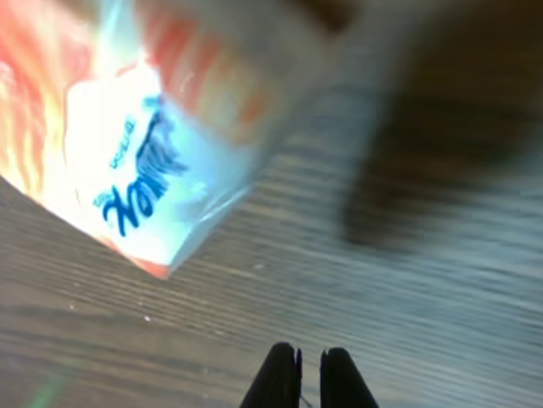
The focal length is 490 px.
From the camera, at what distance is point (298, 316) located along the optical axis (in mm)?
125

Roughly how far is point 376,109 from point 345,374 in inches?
1.74

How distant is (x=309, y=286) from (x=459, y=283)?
35mm

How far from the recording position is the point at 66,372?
0.210m

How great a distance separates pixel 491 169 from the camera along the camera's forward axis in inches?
3.15

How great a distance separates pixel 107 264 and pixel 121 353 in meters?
0.049

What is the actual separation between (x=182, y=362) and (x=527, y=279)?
0.373ft

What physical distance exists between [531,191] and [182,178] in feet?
0.189

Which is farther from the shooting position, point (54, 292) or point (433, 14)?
point (54, 292)

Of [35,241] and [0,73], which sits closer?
[0,73]

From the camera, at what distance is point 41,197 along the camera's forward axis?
81 millimetres

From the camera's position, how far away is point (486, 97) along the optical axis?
7.3 centimetres

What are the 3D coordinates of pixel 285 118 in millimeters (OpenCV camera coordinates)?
(2, -13, 73)

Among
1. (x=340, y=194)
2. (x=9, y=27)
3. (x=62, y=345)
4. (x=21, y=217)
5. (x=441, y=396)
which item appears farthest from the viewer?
(x=62, y=345)

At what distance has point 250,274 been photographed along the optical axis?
122 millimetres

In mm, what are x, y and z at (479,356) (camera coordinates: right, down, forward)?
(48, 35, 109)

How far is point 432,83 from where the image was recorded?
75 millimetres

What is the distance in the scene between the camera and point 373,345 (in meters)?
0.121

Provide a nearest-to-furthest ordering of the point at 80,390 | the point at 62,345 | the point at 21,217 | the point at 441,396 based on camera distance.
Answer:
the point at 441,396
the point at 21,217
the point at 62,345
the point at 80,390

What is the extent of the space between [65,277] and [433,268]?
115 millimetres

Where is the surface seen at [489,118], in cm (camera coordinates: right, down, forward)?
(3.5, -1.4, 7.5)

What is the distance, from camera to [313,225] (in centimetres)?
10.4
